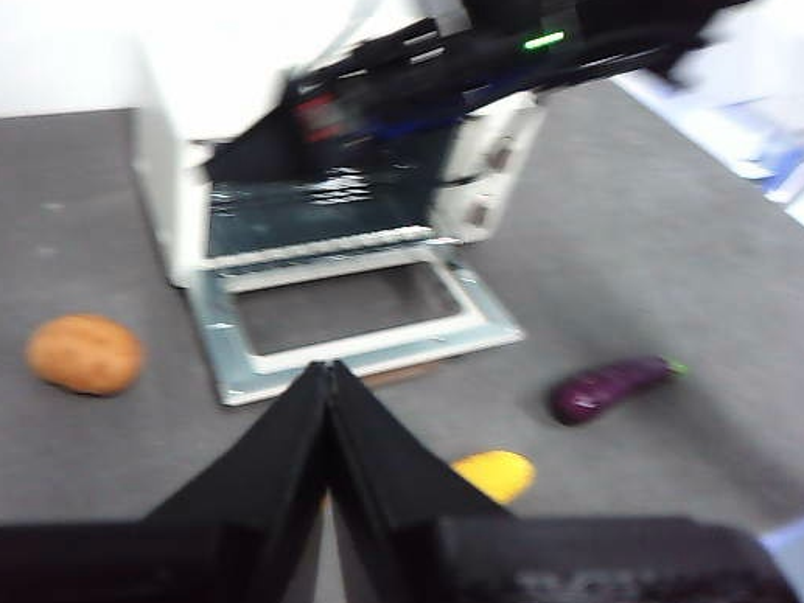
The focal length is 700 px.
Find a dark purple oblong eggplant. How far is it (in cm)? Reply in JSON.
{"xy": [602, 387], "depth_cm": 65.2}
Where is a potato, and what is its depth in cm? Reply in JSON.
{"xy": [84, 353], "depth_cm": 57.7}
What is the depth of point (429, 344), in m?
0.641
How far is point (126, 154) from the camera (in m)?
0.870
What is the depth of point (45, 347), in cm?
57.9
